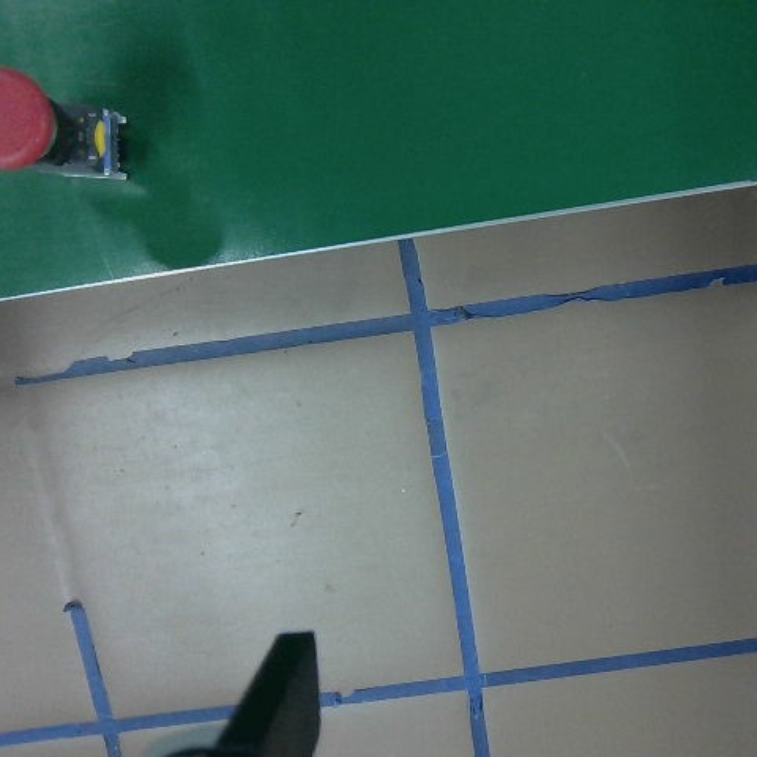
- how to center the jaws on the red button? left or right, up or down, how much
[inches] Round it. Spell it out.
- Eight inches left, then six inches up
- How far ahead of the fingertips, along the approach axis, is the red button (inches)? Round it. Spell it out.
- Six inches
